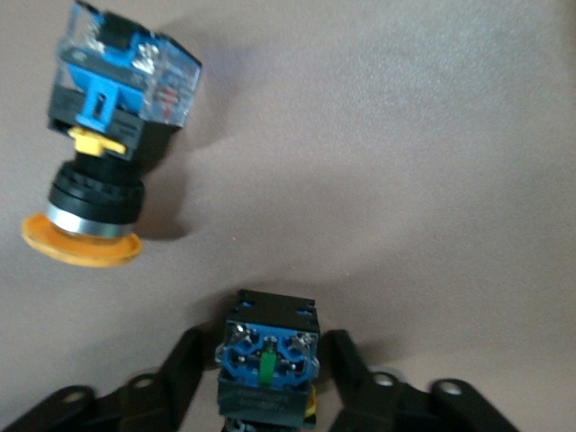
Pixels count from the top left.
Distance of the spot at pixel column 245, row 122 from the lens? 13.3cm
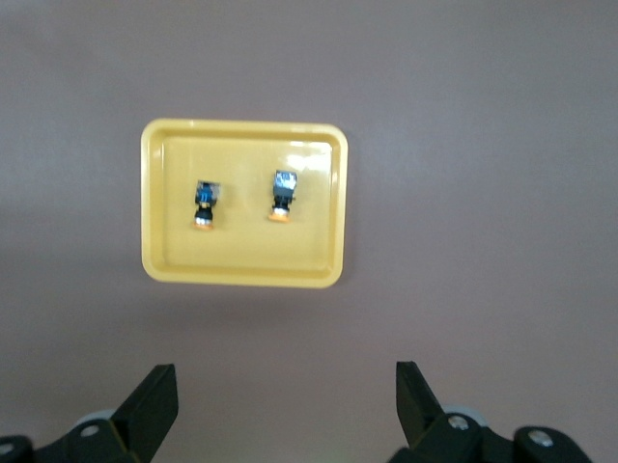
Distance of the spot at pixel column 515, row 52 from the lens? 59.9cm
